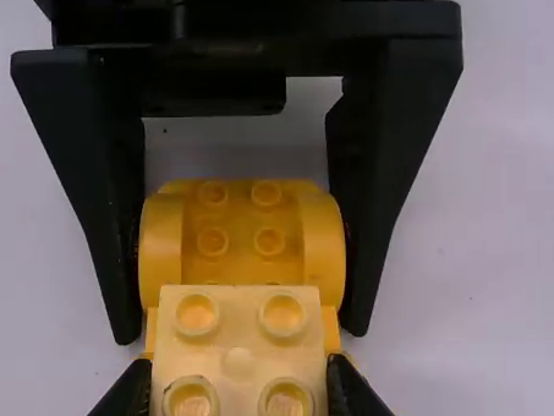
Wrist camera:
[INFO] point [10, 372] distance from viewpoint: 0.133 meters.
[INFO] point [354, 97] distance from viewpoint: 0.136 meters.
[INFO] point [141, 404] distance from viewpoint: 0.076 meters.
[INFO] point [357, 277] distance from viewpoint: 0.133 meters.
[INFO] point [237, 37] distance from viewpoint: 0.108 meters.
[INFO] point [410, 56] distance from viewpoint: 0.109 meters.
